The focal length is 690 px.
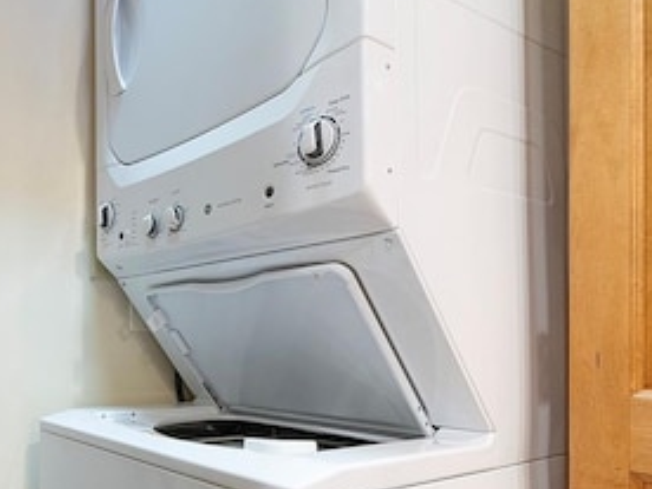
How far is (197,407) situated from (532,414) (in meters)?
0.98

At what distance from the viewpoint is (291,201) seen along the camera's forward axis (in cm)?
114

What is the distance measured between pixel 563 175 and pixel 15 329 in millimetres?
1388

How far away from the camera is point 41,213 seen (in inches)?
73.2

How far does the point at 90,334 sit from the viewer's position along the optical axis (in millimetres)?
1904

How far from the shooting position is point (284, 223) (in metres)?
1.18

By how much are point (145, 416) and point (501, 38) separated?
3.73ft

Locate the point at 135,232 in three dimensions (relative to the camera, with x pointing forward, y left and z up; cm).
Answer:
(160, 44, 2)

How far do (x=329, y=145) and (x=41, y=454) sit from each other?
108 cm

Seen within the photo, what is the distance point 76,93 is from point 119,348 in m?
0.72

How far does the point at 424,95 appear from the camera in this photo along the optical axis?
3.75ft

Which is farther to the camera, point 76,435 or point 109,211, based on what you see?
point 109,211

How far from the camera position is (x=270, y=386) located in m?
1.64

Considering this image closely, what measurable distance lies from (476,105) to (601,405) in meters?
0.55

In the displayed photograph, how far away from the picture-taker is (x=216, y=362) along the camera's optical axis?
5.69 ft

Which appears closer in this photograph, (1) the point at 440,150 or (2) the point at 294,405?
(1) the point at 440,150

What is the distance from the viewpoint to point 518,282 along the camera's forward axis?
1.28 meters

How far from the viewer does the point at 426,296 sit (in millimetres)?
1129

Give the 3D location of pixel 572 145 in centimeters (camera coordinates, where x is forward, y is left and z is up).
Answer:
(118, -41, 16)

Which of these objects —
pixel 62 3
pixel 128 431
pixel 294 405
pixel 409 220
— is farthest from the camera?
pixel 62 3

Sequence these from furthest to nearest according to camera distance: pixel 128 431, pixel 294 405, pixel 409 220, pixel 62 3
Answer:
pixel 62 3
pixel 294 405
pixel 128 431
pixel 409 220

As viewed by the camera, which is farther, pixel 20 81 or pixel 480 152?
pixel 20 81

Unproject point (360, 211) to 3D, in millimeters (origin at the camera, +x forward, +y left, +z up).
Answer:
(1072, -51, 46)
